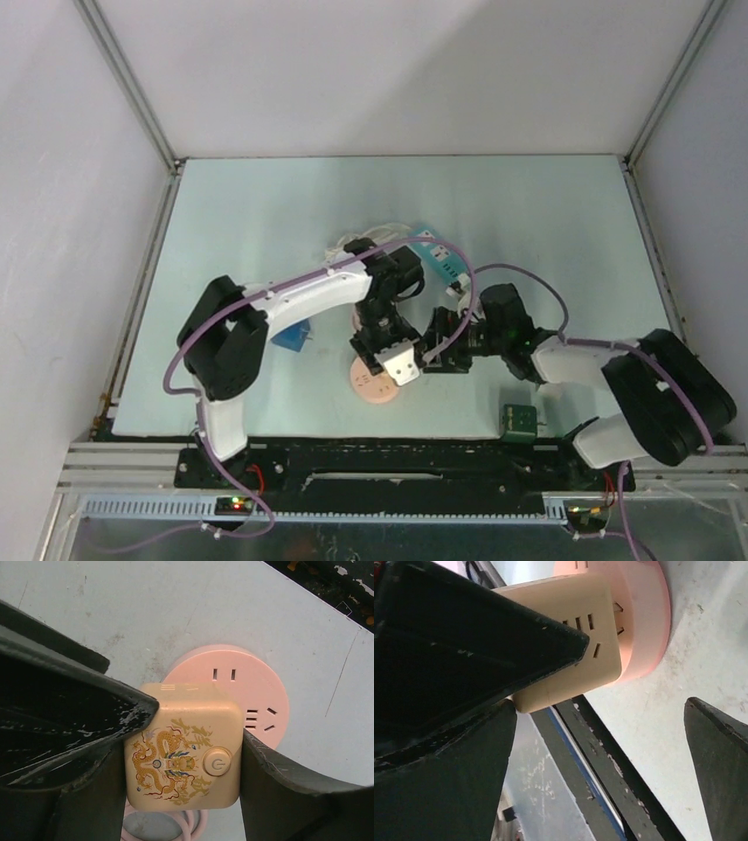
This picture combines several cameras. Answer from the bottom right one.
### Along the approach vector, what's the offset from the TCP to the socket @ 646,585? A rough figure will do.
0.06 m

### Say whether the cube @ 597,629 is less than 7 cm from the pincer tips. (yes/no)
Yes

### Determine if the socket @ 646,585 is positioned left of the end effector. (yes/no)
No

